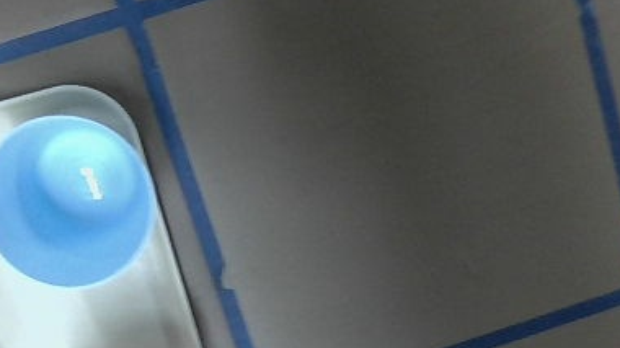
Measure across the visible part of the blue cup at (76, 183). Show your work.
Real span ≈ 8.3 cm
Edge pixels: (30, 277), (105, 126)
Span in the image = √((105 − 30)² + (277 − 126)²) = 169 px
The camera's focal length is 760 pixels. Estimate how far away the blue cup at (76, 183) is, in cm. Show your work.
Depth = focal length × real span / span in the image = 760 × 8.3 / 169 = 37.3 cm
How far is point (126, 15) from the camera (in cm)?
38.8
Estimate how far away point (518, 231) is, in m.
0.41
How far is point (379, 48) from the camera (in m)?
0.40
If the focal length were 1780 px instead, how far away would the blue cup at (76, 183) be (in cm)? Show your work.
Depth = focal length × real span / span in the image = 1780 × 8.3 / 169 = 87.4 cm
